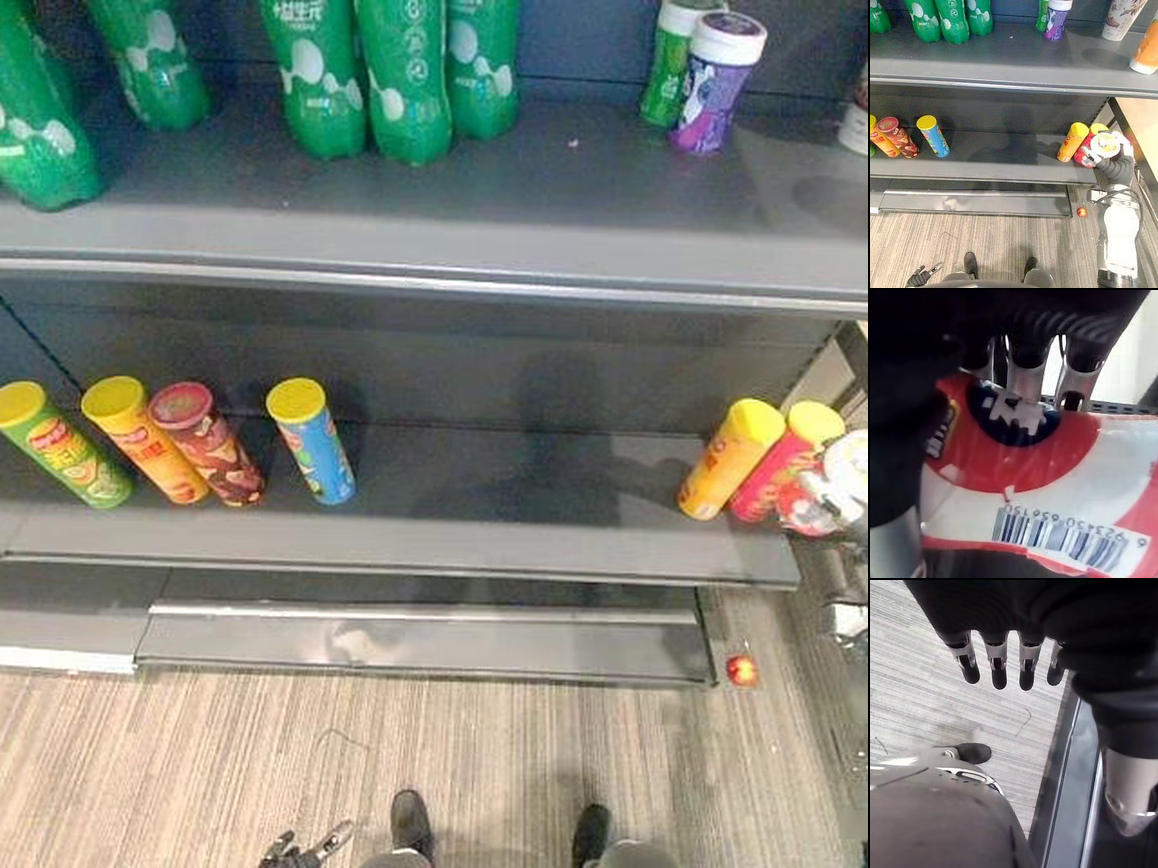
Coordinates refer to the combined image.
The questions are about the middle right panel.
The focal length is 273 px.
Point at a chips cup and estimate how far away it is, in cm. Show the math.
Location: (1080, 501)
Edge pixels: (1040, 564), (1074, 412)
Apparent span = sqrt((1074 - 1040)^2 + (564 - 412)^2) = 156 px
True span ≈ 5.3 cm
Depth = focal length * true span / apparent span = 273 * 5.3 / 156 = 9.3 cm
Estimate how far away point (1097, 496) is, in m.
0.09
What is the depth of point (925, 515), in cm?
9.1
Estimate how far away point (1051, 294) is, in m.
0.07
